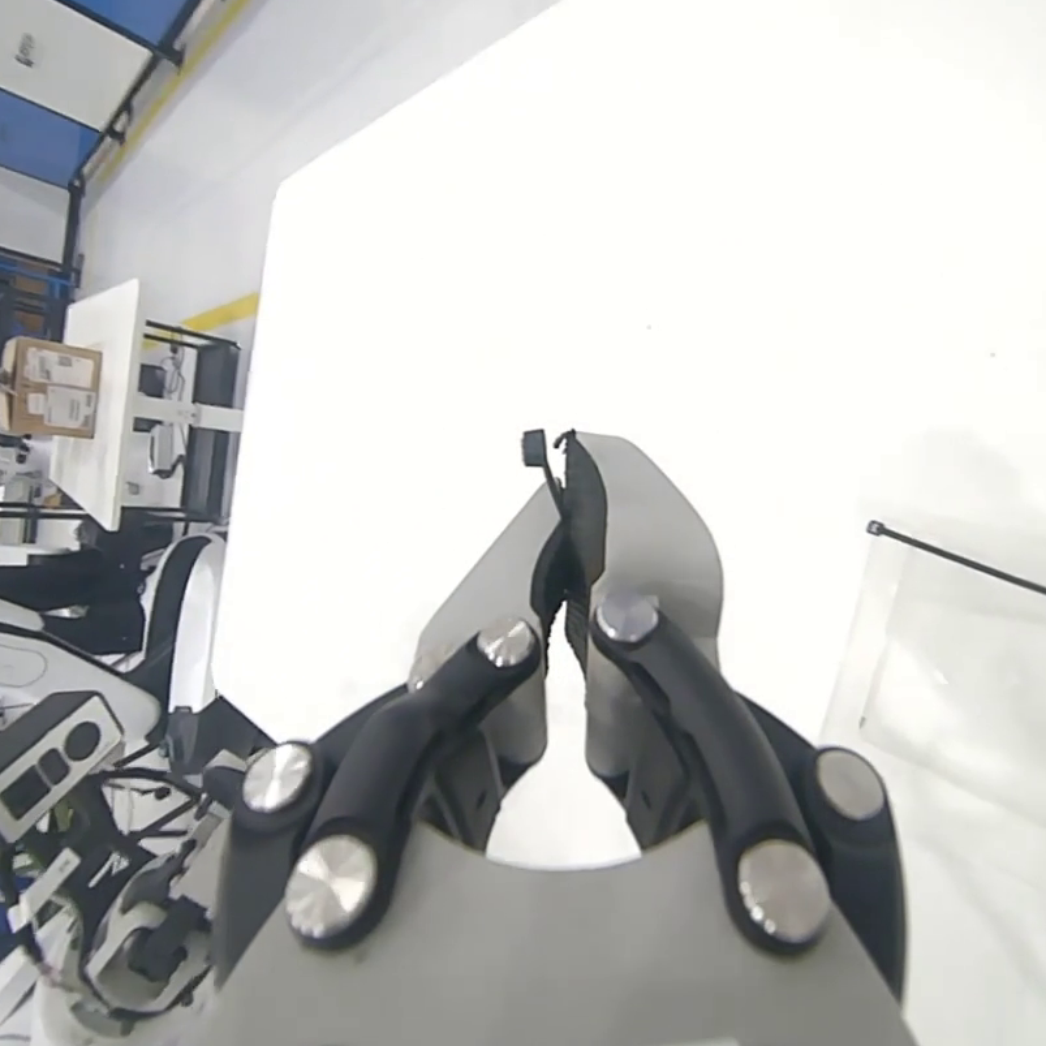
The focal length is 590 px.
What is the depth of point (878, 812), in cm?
6.7
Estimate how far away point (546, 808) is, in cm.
33.7
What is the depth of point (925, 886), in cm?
21.6
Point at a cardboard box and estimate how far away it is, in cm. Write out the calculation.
Pixel: (50, 381)
Edge pixels: (44, 436), (53, 341)
Span in pixels = sqrt((53 - 44)**2 + (436 - 341)**2) = 95 px
Physical span ~ 23.2 cm
Distance = focal length * physical span / span in pixels = 590 * 23.2 / 95 = 144.1 cm
